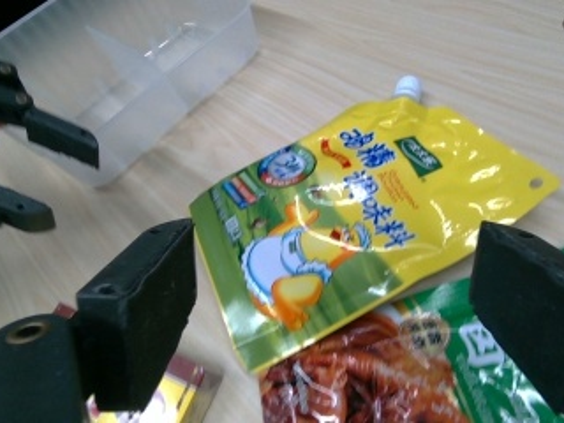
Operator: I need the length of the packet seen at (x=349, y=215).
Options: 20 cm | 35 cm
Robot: 20 cm
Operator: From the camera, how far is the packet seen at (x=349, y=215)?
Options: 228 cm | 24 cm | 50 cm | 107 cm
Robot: 24 cm
